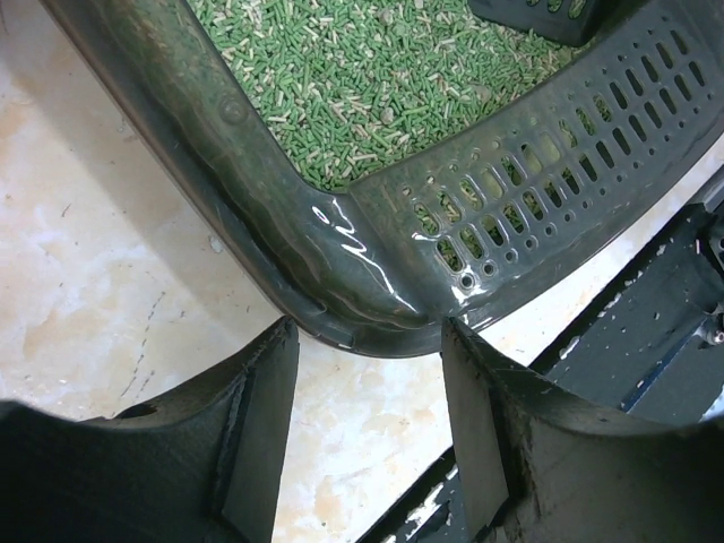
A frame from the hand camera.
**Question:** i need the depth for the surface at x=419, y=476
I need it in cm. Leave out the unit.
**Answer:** 24.1

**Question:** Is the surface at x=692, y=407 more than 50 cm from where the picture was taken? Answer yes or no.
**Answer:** no

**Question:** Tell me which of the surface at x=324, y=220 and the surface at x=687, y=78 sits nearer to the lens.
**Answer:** surface at x=324, y=220

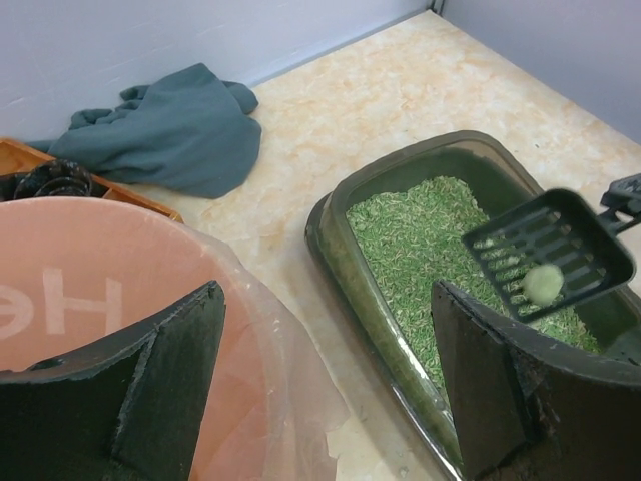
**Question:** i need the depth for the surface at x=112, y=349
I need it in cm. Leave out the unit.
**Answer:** 8.5

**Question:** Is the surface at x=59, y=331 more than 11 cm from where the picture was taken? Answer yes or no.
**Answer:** yes

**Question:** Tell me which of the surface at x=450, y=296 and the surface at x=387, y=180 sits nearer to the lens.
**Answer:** surface at x=450, y=296

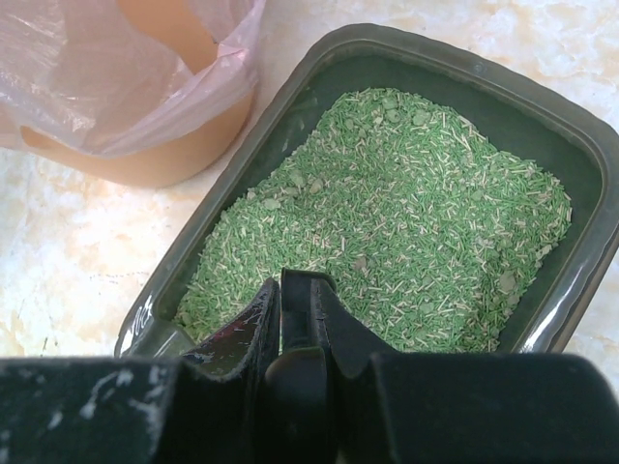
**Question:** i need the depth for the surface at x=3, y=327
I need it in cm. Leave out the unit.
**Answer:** 39.6

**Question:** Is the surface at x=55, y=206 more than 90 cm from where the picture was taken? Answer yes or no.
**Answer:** no

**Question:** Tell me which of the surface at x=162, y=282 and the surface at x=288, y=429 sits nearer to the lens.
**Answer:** surface at x=288, y=429

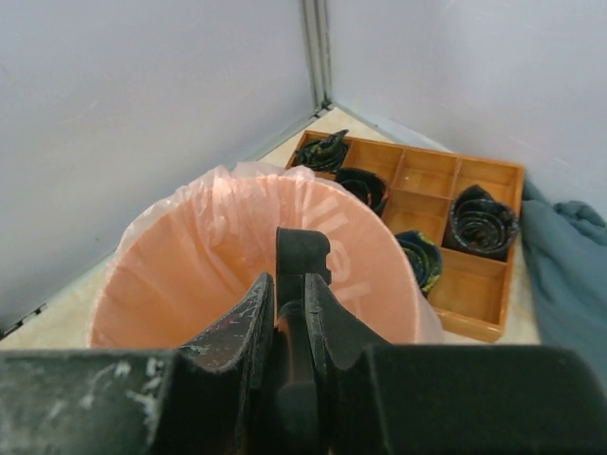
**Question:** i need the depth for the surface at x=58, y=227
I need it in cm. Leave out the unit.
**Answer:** 57.0

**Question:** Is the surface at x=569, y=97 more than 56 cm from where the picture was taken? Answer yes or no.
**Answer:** no

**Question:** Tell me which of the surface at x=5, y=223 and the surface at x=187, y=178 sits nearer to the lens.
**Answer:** surface at x=5, y=223

